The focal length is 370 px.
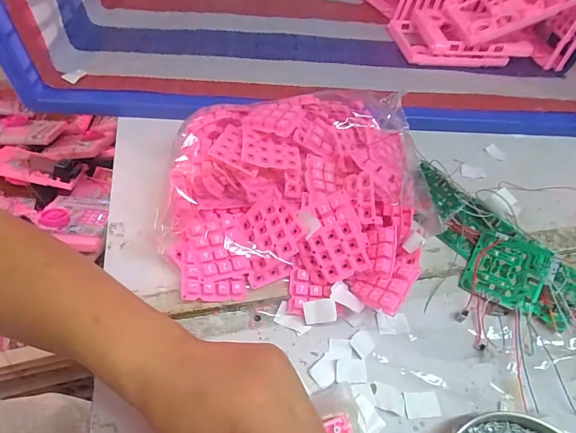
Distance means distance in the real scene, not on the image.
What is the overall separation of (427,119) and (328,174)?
23.1 centimetres

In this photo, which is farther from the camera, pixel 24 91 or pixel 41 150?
pixel 41 150

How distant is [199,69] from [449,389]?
1.734 feet

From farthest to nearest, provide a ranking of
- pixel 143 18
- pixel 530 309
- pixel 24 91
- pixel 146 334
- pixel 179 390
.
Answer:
pixel 143 18
pixel 24 91
pixel 530 309
pixel 146 334
pixel 179 390

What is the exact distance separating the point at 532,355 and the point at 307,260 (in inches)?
8.88

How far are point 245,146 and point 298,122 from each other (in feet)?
0.209

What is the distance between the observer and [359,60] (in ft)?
1.949

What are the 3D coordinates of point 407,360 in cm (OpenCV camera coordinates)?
(10.8, 13.0, 33.7)

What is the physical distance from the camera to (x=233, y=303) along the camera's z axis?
0.347 metres

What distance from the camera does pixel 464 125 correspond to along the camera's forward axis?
0.537 m

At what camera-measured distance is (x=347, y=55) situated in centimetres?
60.4

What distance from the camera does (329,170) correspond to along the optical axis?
0.388m

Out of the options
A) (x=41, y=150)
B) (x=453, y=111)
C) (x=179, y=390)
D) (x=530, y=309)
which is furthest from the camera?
(x=41, y=150)

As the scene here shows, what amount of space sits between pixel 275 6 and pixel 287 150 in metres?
0.448

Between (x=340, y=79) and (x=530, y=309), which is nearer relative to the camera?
(x=530, y=309)

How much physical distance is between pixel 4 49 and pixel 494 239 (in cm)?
58.9

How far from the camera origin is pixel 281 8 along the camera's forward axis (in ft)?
2.253

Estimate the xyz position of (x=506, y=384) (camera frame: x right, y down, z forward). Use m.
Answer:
(0.195, 0.150, 0.331)

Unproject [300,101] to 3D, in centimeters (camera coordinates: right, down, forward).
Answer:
(1.4, -12.6, 40.8)

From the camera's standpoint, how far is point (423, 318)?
0.364 meters

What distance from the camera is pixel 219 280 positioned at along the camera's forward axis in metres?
0.342

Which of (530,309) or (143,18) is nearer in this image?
(530,309)

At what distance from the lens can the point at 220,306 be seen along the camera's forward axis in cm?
34.6
